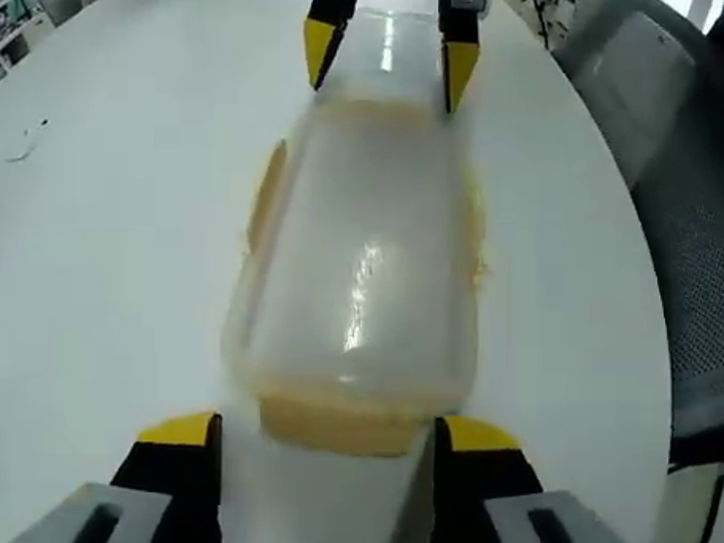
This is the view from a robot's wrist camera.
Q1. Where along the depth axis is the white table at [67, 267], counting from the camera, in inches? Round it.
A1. ~6 in

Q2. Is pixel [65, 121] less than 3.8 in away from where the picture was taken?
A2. No

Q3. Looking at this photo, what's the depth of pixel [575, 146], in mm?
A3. ~219 mm

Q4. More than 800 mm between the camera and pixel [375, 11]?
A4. No

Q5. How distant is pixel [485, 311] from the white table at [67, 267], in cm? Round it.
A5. ~25 cm

